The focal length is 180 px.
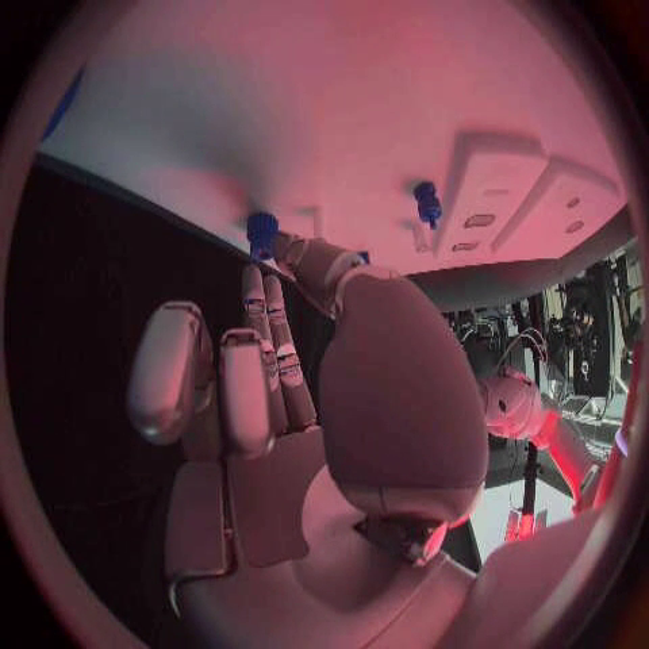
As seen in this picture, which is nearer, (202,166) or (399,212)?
(202,166)

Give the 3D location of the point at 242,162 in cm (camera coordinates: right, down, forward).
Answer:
(-3.7, -6.1, 6.9)

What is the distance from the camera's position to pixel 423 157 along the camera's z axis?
0.215 ft

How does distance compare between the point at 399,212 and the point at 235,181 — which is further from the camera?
the point at 399,212

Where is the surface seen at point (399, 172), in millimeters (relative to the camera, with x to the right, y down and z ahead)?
(41, -63, 77)

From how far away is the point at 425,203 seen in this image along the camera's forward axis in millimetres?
84

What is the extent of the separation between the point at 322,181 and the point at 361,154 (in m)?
0.024

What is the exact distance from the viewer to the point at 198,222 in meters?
0.101

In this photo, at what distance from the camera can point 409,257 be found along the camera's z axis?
0.550ft

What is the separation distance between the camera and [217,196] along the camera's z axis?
0.085m

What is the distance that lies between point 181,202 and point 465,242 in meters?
0.211

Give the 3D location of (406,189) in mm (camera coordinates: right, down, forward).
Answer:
(50, -63, 88)

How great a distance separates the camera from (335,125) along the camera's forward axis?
2.20 inches

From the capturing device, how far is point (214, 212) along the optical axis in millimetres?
96

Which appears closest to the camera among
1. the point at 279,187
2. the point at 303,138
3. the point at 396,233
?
the point at 303,138

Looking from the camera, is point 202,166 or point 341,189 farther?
point 341,189

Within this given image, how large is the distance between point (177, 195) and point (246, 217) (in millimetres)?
45

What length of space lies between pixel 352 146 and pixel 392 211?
5.4 cm

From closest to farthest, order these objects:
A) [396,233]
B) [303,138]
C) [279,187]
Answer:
[303,138] → [279,187] → [396,233]

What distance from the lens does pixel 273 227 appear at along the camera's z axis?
0.104 metres

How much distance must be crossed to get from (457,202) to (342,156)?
7.3cm

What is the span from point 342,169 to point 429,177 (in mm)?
49

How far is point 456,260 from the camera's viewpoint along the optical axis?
0.160 metres
